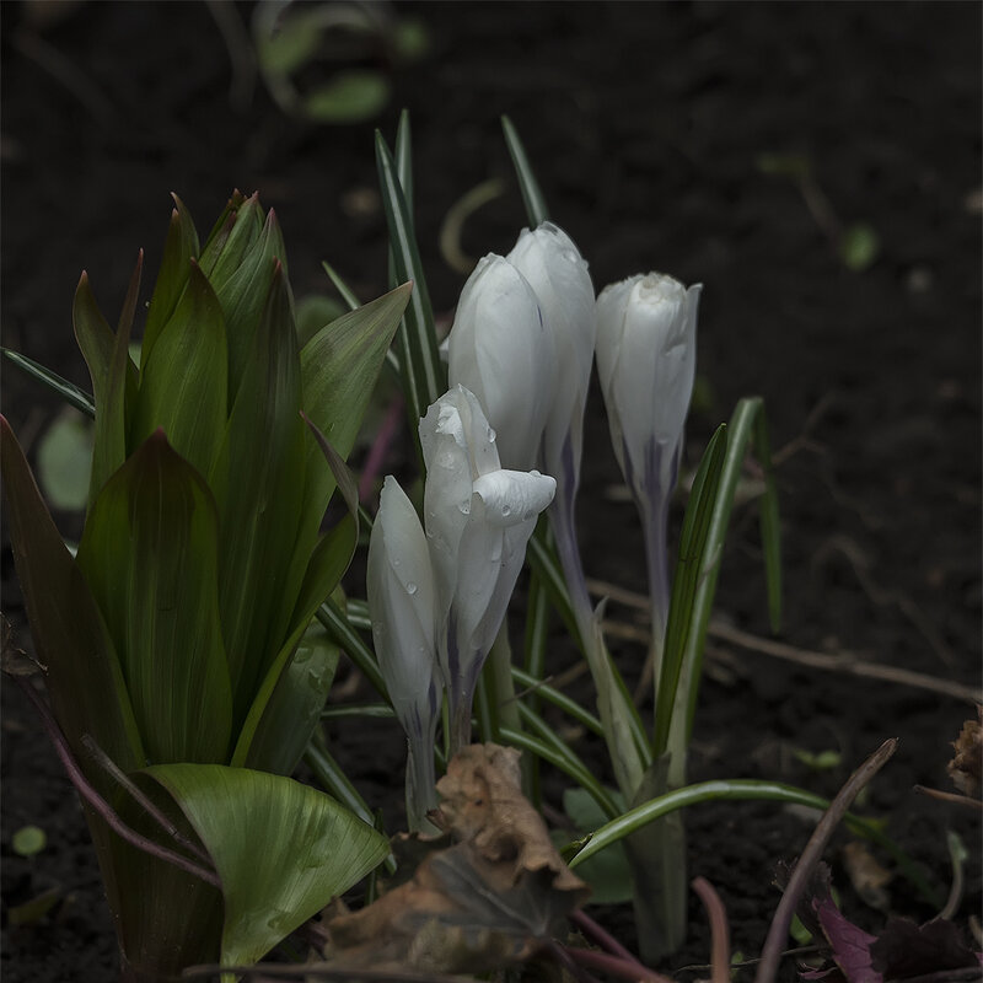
Q: How long do you think the white crocus flower located at <573, 377> is, in mm? A rough figure will do. Just the number.
A: 89
Q: Roughly how far is the white crocus flower located at <573, 377> from the broad green leaf located at <262, 497> in the actual scene, in mm? A rough figure will do. Just the number.
A: 76
Q: What would you say the width of the dead leaf fragment located at <467, 882> is, in mm? A rough figure will do. Just the number.
A: 39
Q: the cluster of white crocus located at <541, 429> vs the dead leaf fragment located at <467, 882>, which is further away
A: cluster of white crocus
